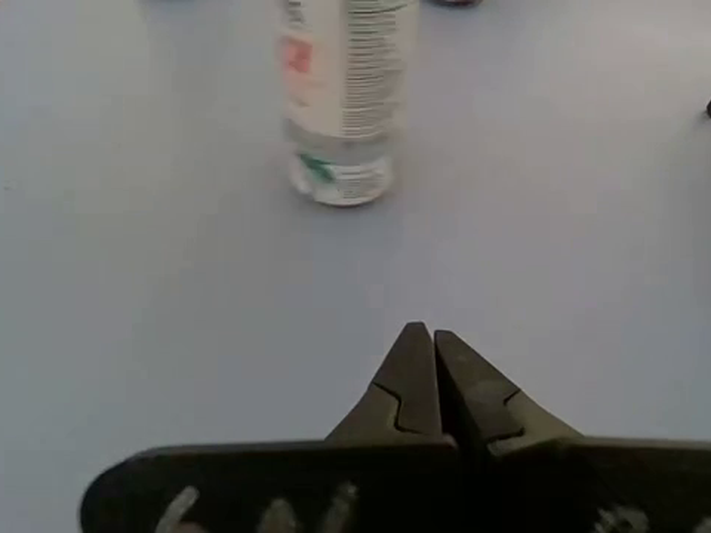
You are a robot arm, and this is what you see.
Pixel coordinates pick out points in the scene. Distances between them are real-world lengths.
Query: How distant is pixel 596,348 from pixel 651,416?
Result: Roughly 3 cm.
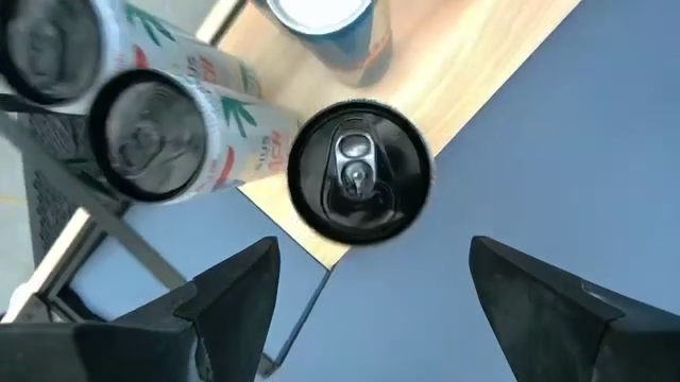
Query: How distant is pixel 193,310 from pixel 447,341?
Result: Roughly 33 cm.
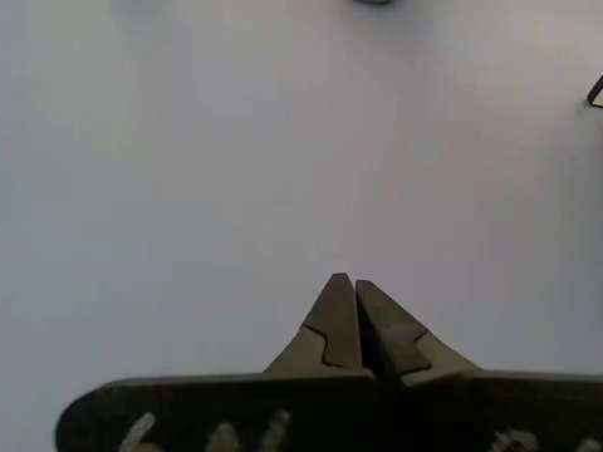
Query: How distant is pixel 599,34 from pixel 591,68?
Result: Roughly 8 cm.
